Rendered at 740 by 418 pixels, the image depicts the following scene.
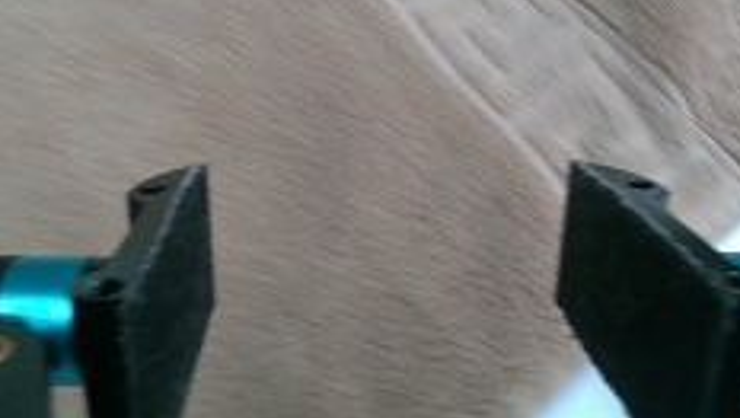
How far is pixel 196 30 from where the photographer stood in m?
0.20

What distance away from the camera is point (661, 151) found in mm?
181

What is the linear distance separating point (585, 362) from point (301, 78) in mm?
100

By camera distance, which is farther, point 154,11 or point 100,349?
point 154,11

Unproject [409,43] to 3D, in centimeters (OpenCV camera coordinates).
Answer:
(1.1, -4.6, 19.4)

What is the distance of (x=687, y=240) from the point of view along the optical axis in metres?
0.08

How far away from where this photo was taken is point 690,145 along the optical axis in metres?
0.18

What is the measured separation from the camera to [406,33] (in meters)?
0.20

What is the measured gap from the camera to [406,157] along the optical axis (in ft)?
0.58

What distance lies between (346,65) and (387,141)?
0.03 metres

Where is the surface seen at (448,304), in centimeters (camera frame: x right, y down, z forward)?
(1.7, 2.1, 15.9)

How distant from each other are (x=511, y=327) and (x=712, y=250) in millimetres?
79

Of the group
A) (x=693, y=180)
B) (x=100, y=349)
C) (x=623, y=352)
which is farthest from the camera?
(x=693, y=180)

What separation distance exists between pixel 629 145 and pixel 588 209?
8.7 cm

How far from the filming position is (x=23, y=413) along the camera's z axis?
2.25 inches

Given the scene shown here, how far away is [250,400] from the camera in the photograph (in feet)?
0.48

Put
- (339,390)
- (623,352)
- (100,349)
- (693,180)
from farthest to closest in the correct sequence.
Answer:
1. (693,180)
2. (339,390)
3. (623,352)
4. (100,349)

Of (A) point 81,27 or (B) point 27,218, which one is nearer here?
(B) point 27,218

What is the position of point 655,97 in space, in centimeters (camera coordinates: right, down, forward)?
(7.5, -3.0, 18.8)

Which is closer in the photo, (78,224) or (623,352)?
(623,352)

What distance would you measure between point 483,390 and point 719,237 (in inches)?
2.72

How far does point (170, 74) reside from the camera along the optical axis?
0.612 ft
